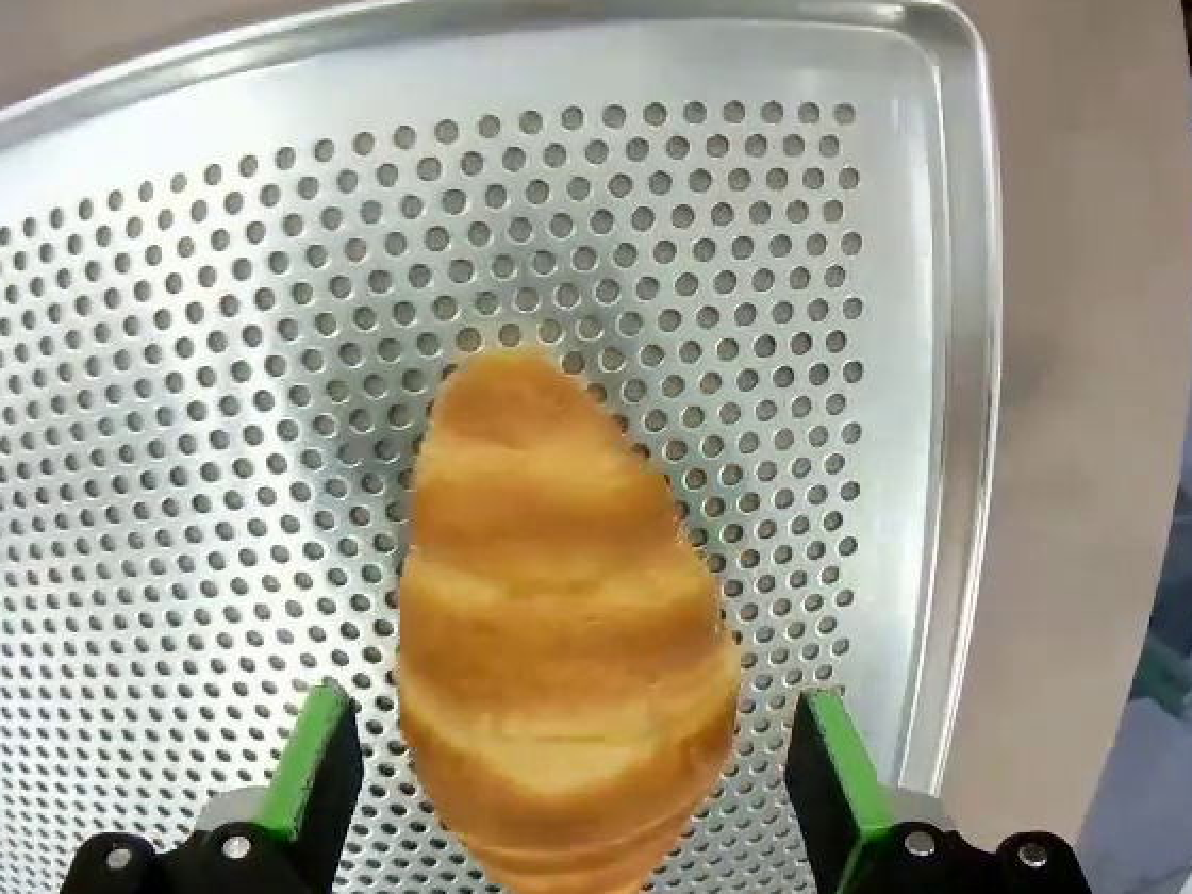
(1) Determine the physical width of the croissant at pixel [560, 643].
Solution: 2.5 in
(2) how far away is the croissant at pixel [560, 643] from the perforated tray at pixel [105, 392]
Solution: 4.5 in
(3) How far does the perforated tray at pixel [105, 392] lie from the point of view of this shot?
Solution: 5.8 in
